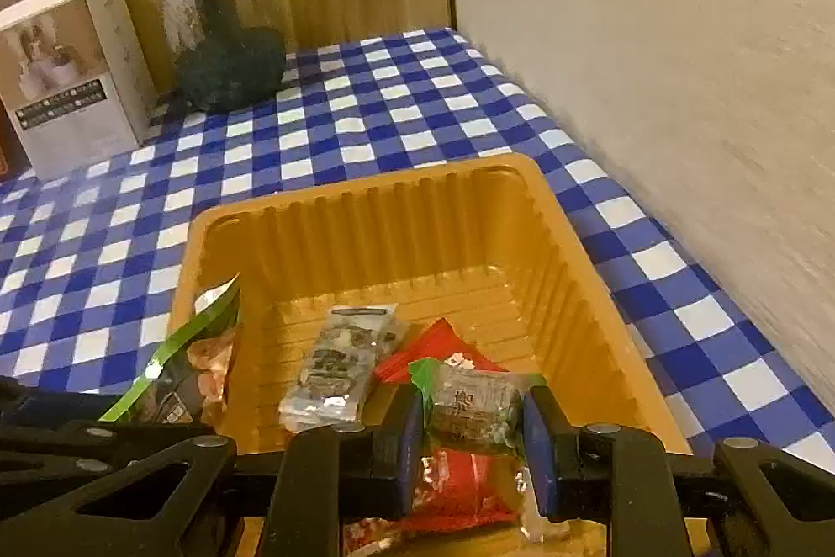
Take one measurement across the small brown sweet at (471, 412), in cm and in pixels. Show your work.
Real size ≈ 2.0 cm
Opposite edges: (466, 451), (478, 369)
Size in the image = sqrt((478 - 466)^2 + (451 - 369)^2) = 83 px
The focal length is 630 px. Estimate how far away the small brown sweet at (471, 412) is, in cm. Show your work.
Distance from the camera = focal length * real size / size in the image = 630 * 2.0 / 83 = 15.2 cm
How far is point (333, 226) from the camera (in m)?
0.377
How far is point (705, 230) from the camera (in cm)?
37.5
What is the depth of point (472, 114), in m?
0.574
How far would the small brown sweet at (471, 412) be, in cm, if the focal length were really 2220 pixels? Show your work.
Distance from the camera = focal length * real size / size in the image = 2220 * 2.0 / 83 = 53.5 cm
